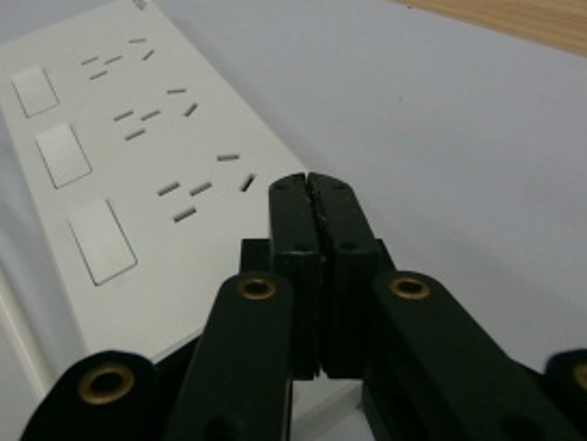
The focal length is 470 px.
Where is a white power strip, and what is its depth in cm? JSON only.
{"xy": [151, 155], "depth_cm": 16.7}
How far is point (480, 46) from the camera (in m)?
0.227
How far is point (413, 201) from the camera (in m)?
0.175
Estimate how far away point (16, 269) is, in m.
0.171
